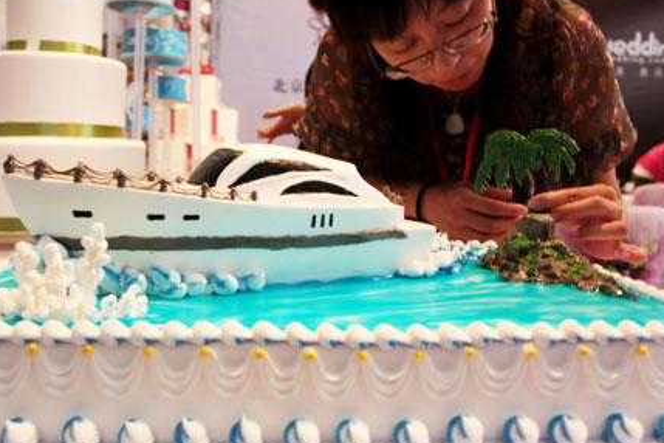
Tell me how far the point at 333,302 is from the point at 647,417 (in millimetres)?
478

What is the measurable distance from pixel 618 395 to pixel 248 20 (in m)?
5.62

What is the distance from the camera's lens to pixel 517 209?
1.28m

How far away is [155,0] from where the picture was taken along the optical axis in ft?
8.44

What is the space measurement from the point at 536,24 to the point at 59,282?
127cm

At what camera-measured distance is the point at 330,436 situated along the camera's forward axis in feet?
2.55

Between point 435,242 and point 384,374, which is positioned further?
point 435,242

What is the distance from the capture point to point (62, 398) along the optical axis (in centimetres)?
74

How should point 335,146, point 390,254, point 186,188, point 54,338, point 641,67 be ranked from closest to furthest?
point 54,338 → point 186,188 → point 390,254 → point 335,146 → point 641,67

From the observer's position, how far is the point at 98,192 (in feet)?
3.07

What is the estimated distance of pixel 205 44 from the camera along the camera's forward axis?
495 centimetres

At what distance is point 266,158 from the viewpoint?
1.11 metres

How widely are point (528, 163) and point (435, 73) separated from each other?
0.35 m

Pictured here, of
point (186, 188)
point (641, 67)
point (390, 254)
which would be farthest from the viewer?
point (641, 67)

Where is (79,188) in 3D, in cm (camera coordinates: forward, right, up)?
(93, -42, 6)

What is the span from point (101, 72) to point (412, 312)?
173cm

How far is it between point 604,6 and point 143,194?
21.7ft

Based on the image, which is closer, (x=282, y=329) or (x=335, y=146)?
(x=282, y=329)

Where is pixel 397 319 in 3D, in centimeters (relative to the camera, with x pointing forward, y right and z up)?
(86, 10, -15)

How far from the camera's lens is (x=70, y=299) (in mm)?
798

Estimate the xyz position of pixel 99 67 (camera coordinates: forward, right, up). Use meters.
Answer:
(2.10, -0.89, 0.59)

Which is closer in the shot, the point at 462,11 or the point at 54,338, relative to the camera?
the point at 54,338

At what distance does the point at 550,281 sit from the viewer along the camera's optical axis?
1108 millimetres
